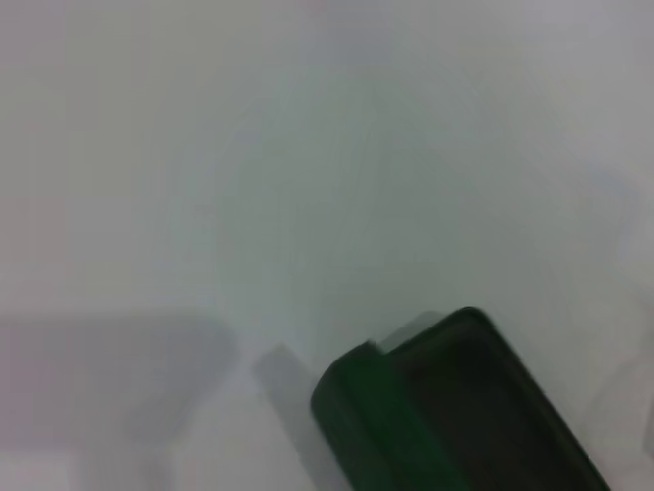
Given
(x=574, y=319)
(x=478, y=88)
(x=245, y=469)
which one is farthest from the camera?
(x=478, y=88)

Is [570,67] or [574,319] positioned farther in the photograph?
[570,67]

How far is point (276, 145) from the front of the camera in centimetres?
29.6

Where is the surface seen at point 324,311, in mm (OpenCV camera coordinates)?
(2, 27, 268)

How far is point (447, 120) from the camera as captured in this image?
31.5 cm

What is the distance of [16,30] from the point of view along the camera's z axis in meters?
0.302

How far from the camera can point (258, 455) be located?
0.242m

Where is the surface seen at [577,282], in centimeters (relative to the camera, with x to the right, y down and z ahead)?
(11.8, 1.6, 28.7)

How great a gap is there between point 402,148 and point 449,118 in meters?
0.032

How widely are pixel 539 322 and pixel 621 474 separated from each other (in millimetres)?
68

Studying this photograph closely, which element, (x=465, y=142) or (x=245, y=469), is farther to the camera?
(x=465, y=142)

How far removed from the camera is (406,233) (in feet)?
0.943

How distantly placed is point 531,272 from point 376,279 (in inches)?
2.85

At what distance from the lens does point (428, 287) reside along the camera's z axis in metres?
0.278

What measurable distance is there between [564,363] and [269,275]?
0.438 ft

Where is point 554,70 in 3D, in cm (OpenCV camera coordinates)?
(12.5, -9.5, 33.5)

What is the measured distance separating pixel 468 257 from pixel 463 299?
0.021 metres

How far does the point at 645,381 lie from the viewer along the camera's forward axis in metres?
0.272

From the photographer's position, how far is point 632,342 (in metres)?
0.278

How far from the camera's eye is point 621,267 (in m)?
0.293

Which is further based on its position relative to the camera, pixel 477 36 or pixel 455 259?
pixel 477 36

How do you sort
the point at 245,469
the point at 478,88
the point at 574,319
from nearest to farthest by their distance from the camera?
the point at 245,469, the point at 574,319, the point at 478,88

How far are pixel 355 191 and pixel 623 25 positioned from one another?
0.633 ft
